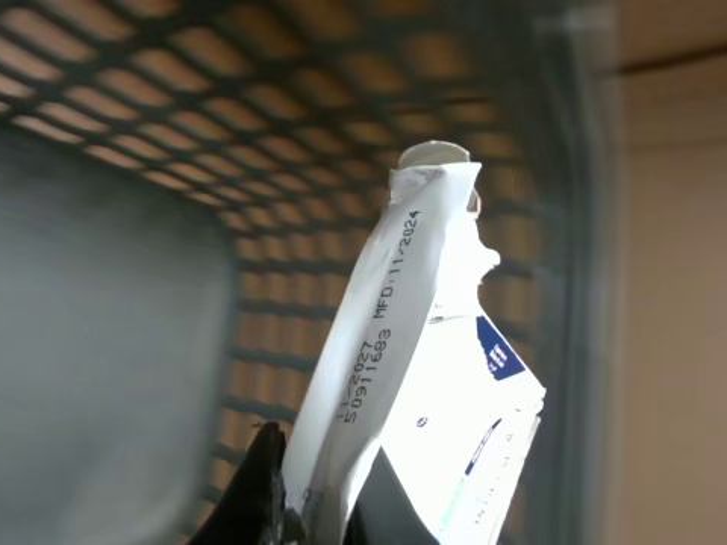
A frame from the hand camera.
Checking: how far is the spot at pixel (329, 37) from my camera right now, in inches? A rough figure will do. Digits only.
7

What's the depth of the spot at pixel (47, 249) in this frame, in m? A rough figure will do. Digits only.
0.25

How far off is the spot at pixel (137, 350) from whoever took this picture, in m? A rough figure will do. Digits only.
0.30

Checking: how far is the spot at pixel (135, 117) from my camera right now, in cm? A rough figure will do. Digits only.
23

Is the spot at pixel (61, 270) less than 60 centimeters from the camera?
yes

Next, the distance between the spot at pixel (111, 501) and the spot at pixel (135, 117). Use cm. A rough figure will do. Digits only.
22

